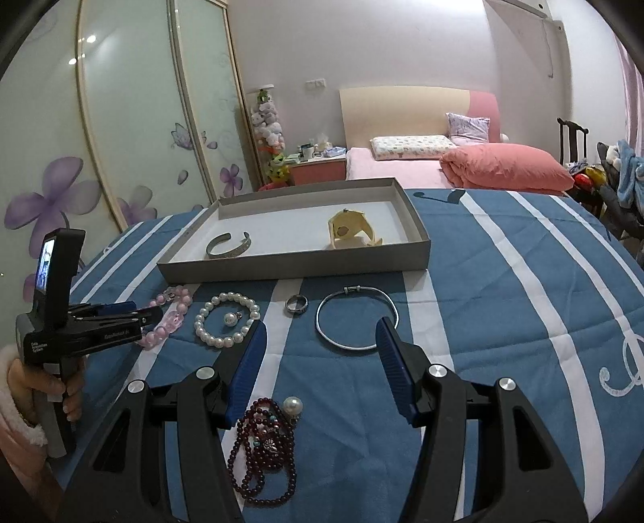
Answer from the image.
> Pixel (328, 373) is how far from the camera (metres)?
0.17
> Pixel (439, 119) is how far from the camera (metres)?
1.72
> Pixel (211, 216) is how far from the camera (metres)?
0.41
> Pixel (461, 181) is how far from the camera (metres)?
1.10
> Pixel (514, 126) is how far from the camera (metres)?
1.60
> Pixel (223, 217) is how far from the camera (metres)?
0.43
